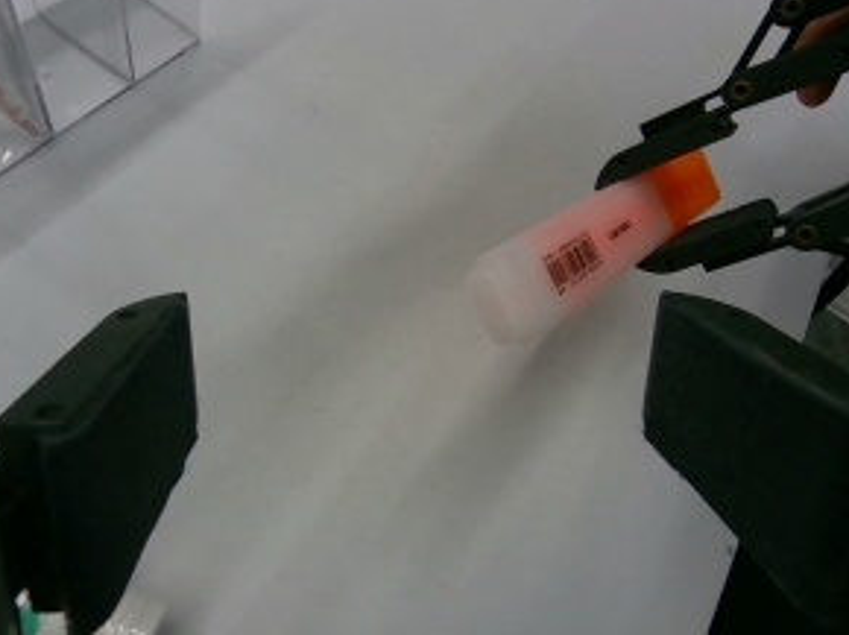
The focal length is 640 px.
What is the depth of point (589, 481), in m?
0.219
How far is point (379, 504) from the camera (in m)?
0.201
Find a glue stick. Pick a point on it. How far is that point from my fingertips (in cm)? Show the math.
Where the fingertips would meet: at (425, 326), depth ≈ 11.4 cm
Glue stick: at (543, 276), depth ≈ 16.0 cm
Ahead = object depth − fingertip depth = 16.0 − 11.4 = 4.6 cm
Right of the fingertips ≈ 3.3 cm
Down from the fingertips ≈ -0.9 cm
Straight-line distance = √(ahead² + right² + down²) = √(4.6² + 3.3² + (-0.9)²) = 5.7 cm
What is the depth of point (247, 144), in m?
0.260
